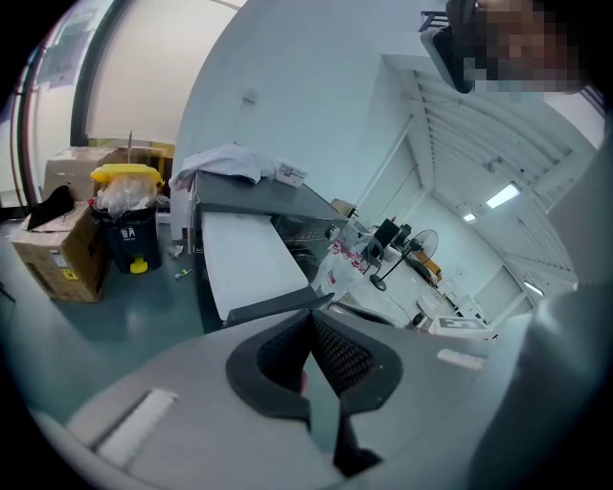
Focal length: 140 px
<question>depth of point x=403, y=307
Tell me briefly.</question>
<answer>I'd estimate 238.2 centimetres.</answer>
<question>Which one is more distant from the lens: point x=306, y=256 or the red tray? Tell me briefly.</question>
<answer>This photo doesn't show any red tray.</answer>
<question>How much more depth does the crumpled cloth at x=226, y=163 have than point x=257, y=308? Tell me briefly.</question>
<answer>That's about 18.4 centimetres.</answer>
